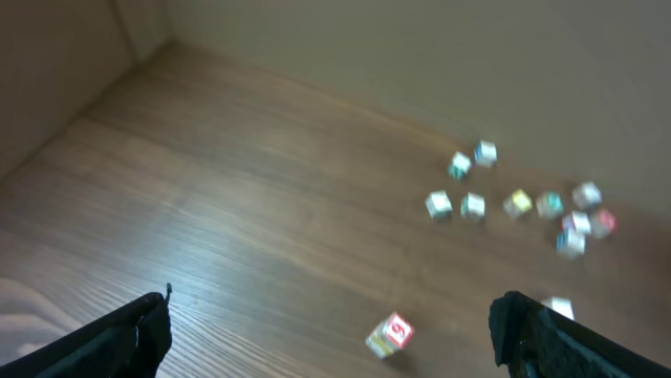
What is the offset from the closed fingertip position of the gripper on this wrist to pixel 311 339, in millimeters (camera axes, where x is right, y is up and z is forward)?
(-33, -173, 374)

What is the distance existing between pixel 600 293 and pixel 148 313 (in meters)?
0.712

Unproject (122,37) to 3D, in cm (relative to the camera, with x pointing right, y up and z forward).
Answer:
(-40.8, 29.1, 64.2)

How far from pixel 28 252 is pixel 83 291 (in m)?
0.103

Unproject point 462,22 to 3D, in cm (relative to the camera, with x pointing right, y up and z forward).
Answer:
(19.9, 26.3, 53.1)

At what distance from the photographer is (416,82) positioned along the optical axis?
0.643 meters

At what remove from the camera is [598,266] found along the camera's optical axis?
60.3cm

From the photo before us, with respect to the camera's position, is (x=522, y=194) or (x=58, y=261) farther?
(x=522, y=194)

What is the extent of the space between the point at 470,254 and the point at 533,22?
371 millimetres

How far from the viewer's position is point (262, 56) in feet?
2.368

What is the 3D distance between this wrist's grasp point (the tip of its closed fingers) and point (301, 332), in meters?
0.414

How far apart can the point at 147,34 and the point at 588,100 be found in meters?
0.840

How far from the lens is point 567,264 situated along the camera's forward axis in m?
0.596

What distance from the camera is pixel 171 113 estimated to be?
64.7 cm

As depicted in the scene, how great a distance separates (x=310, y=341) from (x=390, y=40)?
0.506m

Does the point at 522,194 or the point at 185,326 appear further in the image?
the point at 522,194

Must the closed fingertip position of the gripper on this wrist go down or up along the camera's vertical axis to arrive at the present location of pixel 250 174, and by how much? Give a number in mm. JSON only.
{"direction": "up", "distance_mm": 60}

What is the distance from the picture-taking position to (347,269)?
53.1 cm

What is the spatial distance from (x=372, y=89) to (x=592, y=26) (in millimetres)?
361

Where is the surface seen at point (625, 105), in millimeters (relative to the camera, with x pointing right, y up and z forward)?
(466, 135, 541)

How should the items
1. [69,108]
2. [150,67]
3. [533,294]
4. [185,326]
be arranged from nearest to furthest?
1. [185,326]
2. [533,294]
3. [69,108]
4. [150,67]

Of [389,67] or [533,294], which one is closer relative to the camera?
[533,294]

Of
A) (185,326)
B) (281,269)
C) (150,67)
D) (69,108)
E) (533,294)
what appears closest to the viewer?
(185,326)

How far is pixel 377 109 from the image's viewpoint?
725 mm

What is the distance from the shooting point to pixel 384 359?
1.536 ft

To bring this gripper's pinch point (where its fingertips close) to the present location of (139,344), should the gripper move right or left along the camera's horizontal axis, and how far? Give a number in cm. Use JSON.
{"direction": "left", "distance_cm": 4.7}

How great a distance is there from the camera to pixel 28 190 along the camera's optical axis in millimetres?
523
